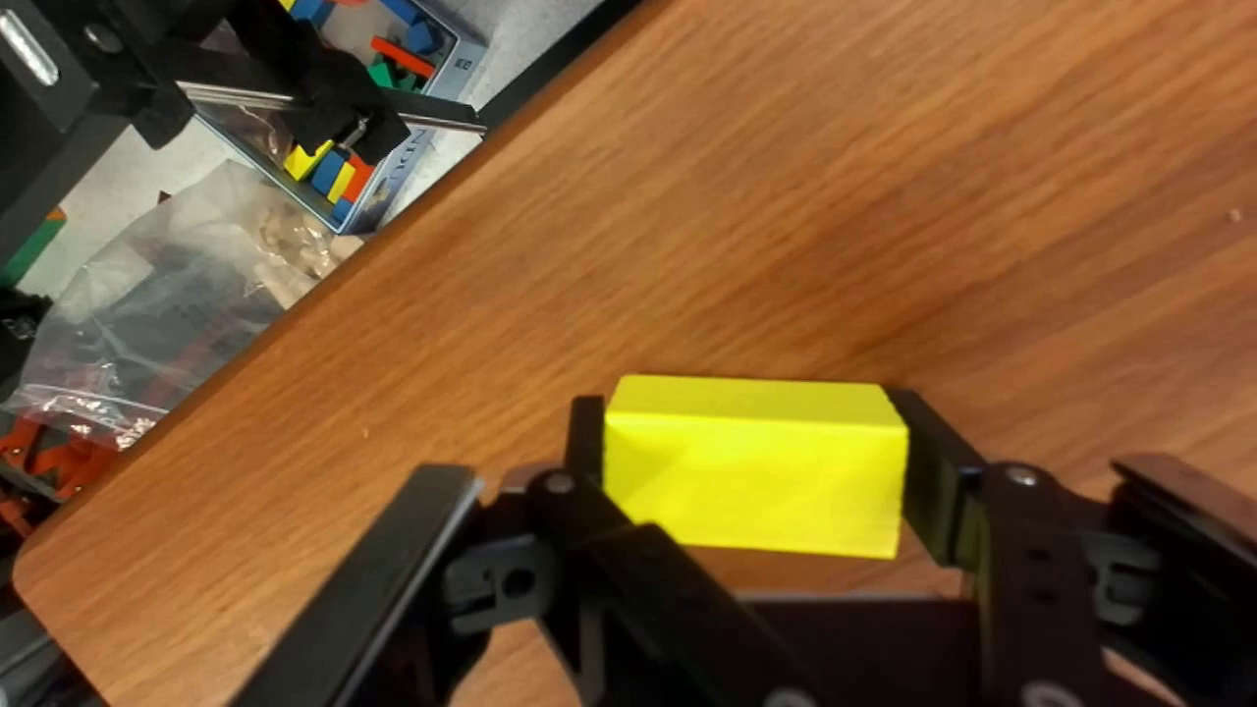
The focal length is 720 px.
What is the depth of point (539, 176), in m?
0.18
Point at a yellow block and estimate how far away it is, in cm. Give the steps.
Location: (748, 462)
Endpoints: (748, 548), (760, 380)
Size in the image = √((760 - 748)² + (548 - 380)²) = 168 px
Physical size ≈ 3.9 cm
Distance from the camera = focal length × physical size / size in the image = 720 × 3.9 / 168 = 16.7 cm
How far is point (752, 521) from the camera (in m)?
0.16
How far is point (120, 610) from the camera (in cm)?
25.2
